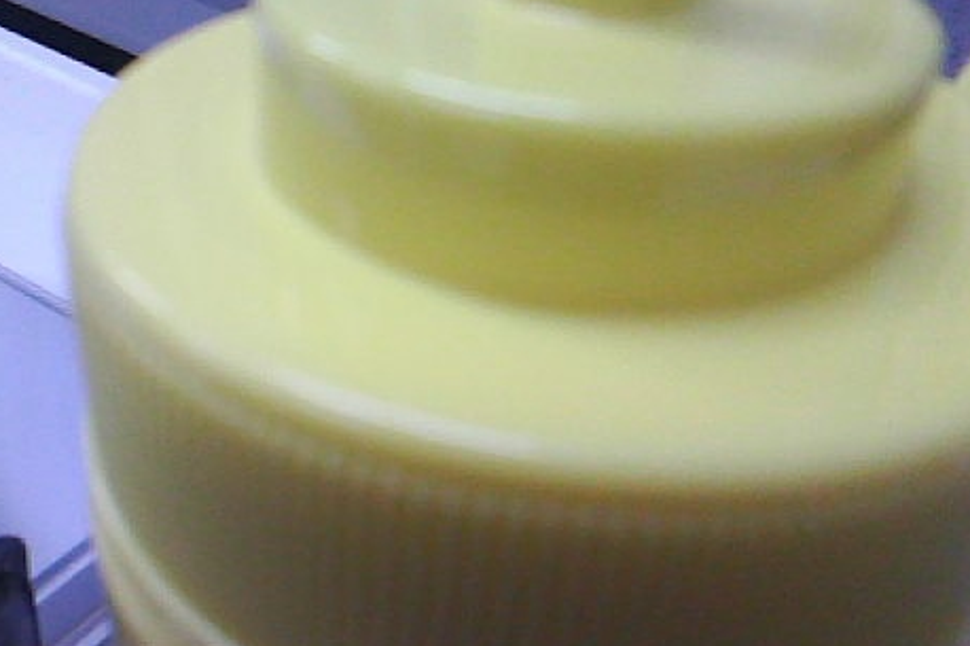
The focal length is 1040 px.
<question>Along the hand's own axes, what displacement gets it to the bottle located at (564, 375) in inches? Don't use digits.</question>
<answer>Zero inches right, two inches up, two inches back</answer>
